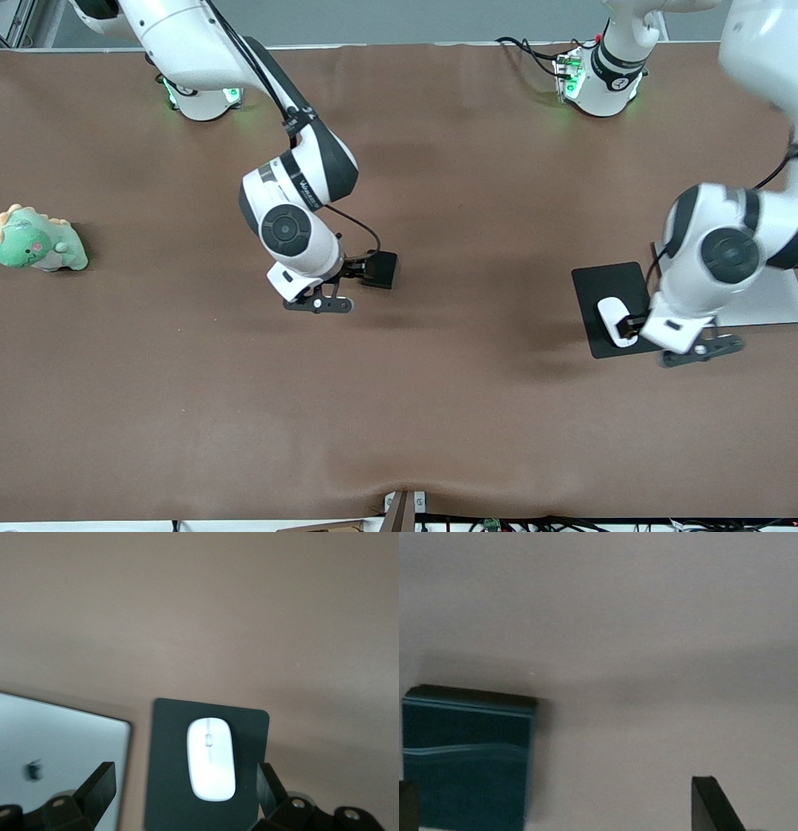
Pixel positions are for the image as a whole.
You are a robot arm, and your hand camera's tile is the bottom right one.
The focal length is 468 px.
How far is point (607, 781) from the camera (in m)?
0.268
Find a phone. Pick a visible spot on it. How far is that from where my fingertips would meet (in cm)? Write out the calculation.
Where the fingertips would meet: pixel (554, 787), depth ~ 16.4 cm
Phone: pixel (469, 761), depth ~ 25.1 cm
Forward = object depth - fingertip depth = 25.1 - 16.4 = 8.7 cm
Right of the fingertips ~ -5.2 cm
Down from the fingertips ~ 1.8 cm
Total distance = sqrt(forward**2 + right**2 + down**2) = sqrt(8.7**2 + (-5.2)**2 + 1.8**2) = 10.3 cm
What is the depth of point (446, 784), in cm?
25.6
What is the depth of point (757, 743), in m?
0.256
